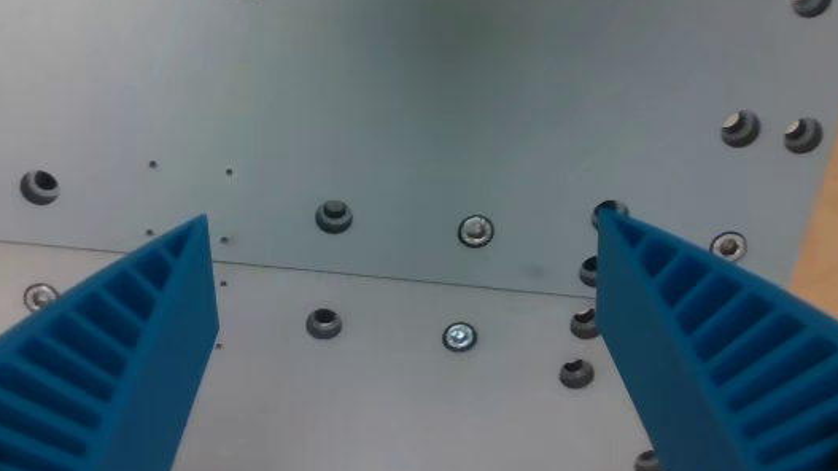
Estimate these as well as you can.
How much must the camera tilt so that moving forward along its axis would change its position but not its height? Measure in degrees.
65°.
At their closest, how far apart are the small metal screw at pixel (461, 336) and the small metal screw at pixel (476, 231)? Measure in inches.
1.7in.
